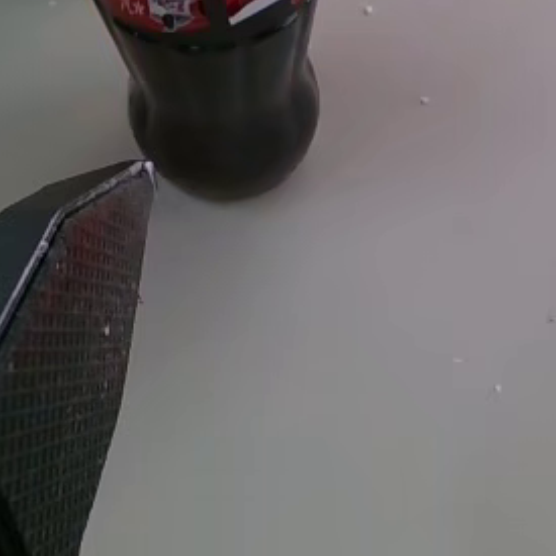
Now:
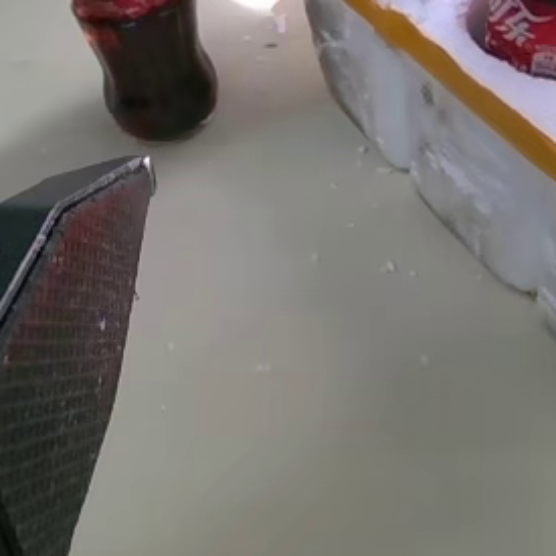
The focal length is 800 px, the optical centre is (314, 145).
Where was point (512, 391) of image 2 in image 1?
out of view
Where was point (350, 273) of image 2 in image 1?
out of view
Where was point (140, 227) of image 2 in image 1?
on the gripper
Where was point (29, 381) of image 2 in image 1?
on the gripper
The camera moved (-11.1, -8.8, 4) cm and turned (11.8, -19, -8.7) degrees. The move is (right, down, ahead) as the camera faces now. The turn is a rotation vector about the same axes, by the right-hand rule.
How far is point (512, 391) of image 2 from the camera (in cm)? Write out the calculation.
Same point in image 1: out of view, so can't triangulate
Depth ≈ 28.2 cm
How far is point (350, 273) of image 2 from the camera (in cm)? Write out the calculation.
Same point in image 1: out of view, so can't triangulate
Depth ≈ 32.9 cm
